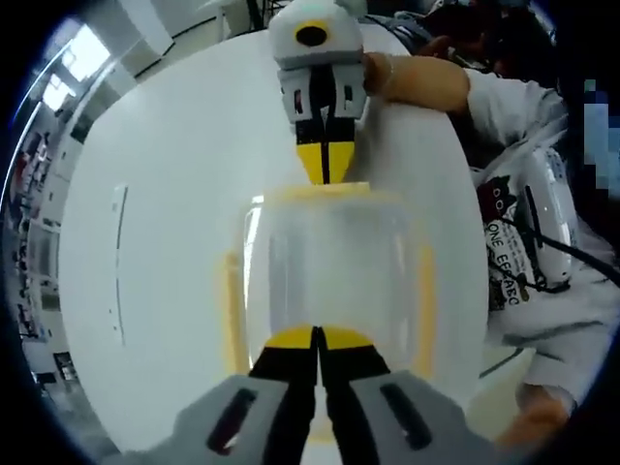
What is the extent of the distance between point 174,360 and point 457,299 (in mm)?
368

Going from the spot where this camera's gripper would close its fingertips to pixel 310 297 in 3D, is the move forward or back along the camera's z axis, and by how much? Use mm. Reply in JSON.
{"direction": "forward", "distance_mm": 72}

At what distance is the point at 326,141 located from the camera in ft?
0.502

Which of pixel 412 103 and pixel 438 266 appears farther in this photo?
pixel 412 103

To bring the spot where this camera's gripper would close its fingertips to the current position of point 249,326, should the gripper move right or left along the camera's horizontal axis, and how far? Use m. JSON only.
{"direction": "left", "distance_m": 0.068}

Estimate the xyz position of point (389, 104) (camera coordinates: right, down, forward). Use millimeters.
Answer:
(107, -185, 241)

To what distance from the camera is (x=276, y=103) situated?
25.1 cm

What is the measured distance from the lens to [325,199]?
0.216 metres

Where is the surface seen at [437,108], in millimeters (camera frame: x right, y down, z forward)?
(191, -192, 235)

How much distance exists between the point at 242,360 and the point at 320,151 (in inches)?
8.92

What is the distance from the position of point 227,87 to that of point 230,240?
0.920 feet

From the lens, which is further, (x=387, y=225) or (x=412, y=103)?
(x=412, y=103)

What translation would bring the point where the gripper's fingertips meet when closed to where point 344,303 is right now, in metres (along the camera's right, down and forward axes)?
(0.031, 0.021, 0.069)

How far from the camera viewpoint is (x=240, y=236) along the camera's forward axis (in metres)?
0.214

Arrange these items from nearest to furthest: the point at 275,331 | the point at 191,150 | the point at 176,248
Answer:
the point at 275,331, the point at 176,248, the point at 191,150

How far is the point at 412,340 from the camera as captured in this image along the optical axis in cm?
17.9

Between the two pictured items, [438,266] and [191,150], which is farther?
[191,150]

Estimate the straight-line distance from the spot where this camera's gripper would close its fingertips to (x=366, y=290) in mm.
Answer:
88

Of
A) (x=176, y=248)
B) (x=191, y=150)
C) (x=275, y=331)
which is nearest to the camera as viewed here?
(x=275, y=331)

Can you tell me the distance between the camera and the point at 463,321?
177 mm

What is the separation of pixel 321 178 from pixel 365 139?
4.70 inches

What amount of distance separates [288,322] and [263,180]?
158mm

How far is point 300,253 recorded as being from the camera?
20.6 cm

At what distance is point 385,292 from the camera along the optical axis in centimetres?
19.3

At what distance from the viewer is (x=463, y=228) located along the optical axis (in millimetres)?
200

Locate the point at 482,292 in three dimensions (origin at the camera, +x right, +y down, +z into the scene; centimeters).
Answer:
(20.7, 7.5, 18.2)

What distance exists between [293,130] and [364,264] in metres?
0.183
